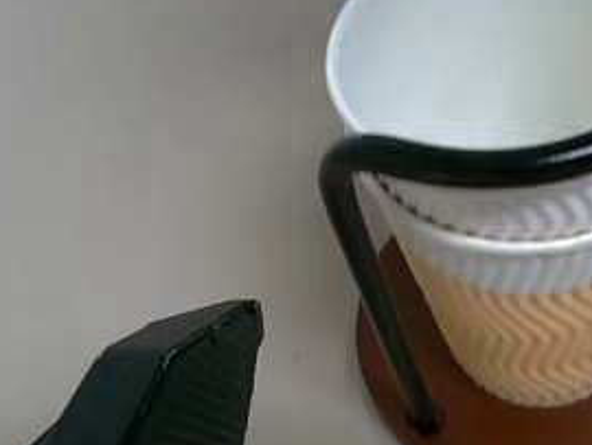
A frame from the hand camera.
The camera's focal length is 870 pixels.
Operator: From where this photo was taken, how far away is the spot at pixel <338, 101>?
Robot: Roughly 16.1 cm.
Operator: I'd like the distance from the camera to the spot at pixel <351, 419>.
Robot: About 23.3 cm.
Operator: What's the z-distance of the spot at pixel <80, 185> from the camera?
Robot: 31.6 cm or so.
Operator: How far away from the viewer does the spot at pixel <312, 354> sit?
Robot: The camera is 24.8 cm from the spot at pixel <312, 354>.
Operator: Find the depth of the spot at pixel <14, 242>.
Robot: 30.8 cm, roughly.
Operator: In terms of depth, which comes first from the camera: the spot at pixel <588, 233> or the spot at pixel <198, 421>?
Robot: The spot at pixel <198, 421> is the nearer one.
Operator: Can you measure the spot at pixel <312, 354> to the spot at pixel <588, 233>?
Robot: Straight line: 12.1 cm.
